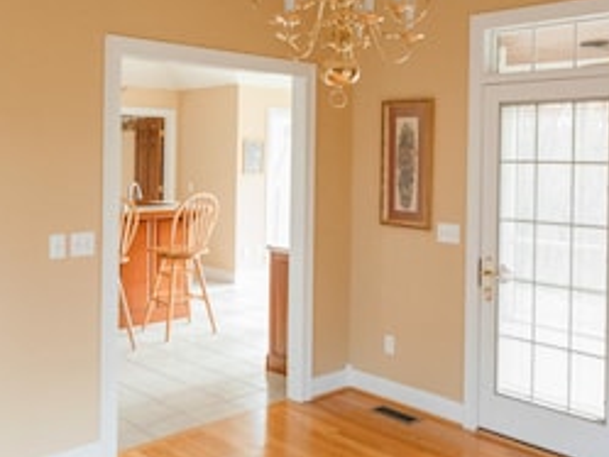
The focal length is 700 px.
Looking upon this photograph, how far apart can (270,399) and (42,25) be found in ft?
9.02

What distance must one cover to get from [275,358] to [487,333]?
183 centimetres

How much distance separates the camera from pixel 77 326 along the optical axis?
3.73m

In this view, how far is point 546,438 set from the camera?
3925 millimetres

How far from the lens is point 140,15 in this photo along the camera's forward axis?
12.3 feet

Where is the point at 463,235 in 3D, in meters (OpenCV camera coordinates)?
(0.98, 0.03, 4.23)

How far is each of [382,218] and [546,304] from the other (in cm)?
125

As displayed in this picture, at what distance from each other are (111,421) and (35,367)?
0.52m

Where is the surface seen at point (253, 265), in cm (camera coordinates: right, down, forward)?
(-64, 45, 946)

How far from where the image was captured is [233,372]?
5457 mm

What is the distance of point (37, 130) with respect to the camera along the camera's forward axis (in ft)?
11.4

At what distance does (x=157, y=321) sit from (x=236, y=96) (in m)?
3.34

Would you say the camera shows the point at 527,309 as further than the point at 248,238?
No

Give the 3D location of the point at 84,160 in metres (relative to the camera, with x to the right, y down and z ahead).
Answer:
(-1.10, -0.36, 3.64)

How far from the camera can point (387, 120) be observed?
456 centimetres

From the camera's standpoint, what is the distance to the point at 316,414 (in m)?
4.56

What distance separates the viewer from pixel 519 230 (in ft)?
13.1

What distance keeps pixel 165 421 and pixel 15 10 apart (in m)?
2.53

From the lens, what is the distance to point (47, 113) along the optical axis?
349 cm

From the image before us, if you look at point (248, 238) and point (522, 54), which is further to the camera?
point (248, 238)
